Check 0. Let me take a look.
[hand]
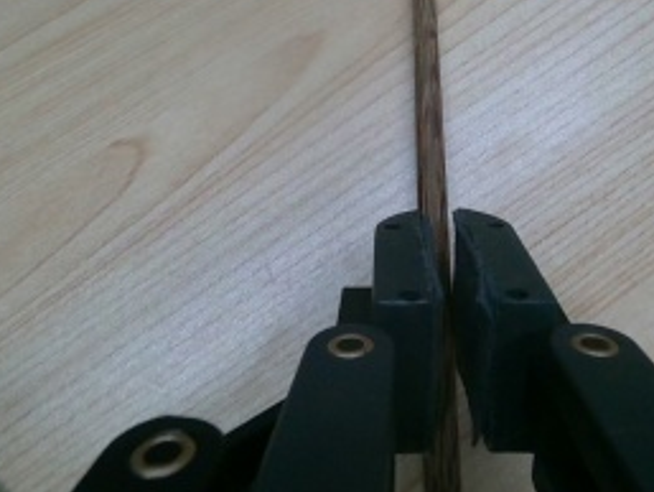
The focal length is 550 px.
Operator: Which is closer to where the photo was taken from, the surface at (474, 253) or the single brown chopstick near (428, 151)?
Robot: surface at (474, 253)
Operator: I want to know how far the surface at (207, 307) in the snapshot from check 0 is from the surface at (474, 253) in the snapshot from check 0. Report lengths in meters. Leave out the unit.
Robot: 0.060
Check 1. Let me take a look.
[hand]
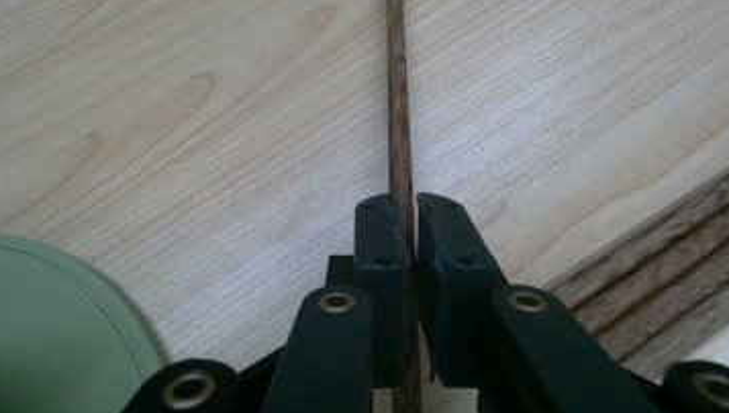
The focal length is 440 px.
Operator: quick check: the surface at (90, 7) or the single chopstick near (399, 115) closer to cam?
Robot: single chopstick near (399, 115)
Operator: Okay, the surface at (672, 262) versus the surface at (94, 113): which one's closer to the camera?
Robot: surface at (672, 262)
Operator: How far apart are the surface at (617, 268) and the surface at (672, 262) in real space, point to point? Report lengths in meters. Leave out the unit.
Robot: 0.013
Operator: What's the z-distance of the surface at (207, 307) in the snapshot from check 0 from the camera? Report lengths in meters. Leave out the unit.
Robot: 0.118
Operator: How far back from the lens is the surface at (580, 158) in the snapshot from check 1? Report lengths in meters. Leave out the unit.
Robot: 0.128
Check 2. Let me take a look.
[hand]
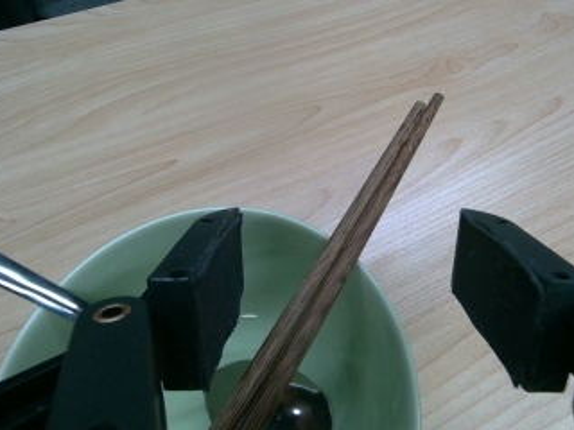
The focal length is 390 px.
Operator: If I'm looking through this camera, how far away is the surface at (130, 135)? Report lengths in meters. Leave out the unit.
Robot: 0.251
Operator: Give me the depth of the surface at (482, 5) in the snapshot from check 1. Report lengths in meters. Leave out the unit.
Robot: 0.154
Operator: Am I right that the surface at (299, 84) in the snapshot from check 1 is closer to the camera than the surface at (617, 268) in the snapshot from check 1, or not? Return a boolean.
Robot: False
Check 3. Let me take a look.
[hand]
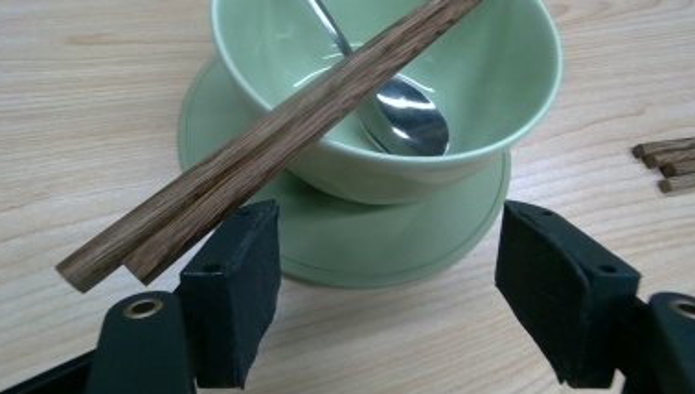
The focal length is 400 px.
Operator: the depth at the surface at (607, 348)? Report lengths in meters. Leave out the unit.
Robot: 0.069
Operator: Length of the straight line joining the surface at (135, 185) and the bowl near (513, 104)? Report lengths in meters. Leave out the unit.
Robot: 0.158
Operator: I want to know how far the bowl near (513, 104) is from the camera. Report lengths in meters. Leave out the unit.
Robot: 0.152
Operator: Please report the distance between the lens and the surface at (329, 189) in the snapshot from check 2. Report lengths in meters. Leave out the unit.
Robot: 0.225
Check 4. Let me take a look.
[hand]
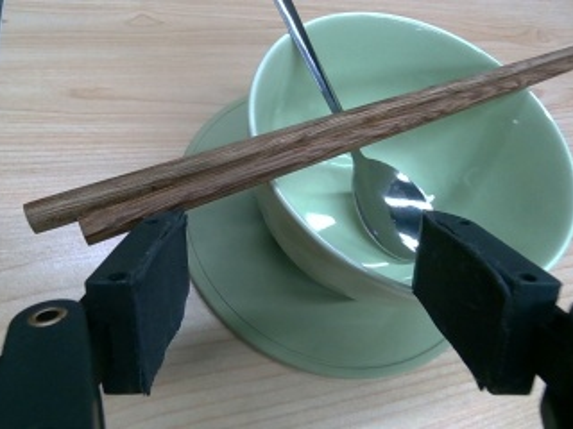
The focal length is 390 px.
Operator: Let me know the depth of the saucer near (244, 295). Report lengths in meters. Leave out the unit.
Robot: 0.163
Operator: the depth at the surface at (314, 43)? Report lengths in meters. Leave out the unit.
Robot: 0.156
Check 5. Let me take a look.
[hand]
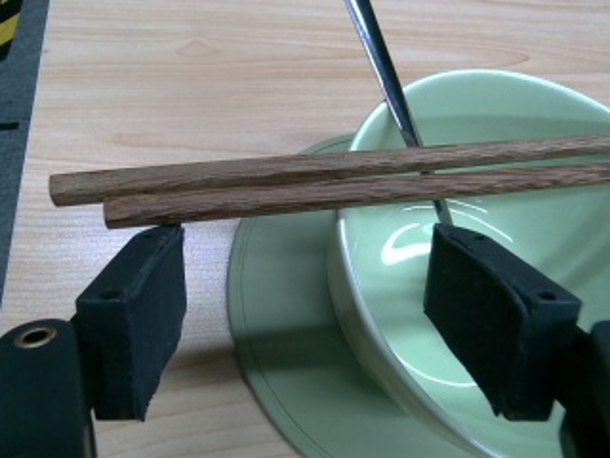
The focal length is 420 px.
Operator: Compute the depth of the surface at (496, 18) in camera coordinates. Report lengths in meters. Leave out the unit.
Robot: 0.277
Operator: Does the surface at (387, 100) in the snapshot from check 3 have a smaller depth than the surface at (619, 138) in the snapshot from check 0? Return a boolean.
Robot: False
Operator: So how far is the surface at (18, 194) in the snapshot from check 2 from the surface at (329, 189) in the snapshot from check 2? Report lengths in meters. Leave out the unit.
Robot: 0.179
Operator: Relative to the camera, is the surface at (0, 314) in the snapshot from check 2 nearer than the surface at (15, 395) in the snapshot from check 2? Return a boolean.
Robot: False
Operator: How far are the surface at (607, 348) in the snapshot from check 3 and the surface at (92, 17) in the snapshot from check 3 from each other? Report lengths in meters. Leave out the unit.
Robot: 0.262
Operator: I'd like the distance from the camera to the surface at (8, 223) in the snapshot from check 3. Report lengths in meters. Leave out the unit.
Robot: 0.155
